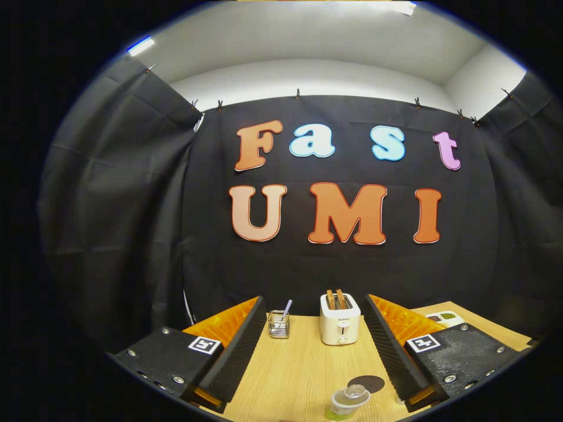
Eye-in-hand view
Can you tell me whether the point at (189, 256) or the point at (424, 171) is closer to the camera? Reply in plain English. In the depth comparison of the point at (189, 256) and the point at (424, 171), the closer one is the point at (424, 171).
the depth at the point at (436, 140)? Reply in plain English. Seen from the camera, the point at (436, 140) lies at a depth of 71.2 cm.
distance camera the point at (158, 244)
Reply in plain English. From the viewpoint of this photo, the point at (158, 244) is 76.8 cm away.
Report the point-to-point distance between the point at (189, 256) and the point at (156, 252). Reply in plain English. The point at (189, 256) and the point at (156, 252) are 19.1 cm apart.
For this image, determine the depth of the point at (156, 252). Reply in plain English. The z-distance from the camera to the point at (156, 252) is 74.4 cm.
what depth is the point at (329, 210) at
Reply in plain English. Along the camera's viewing axis, the point at (329, 210) is 77.5 cm out.
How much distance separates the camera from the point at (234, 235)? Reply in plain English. Along the camera's viewing axis, the point at (234, 235) is 86.3 cm out.
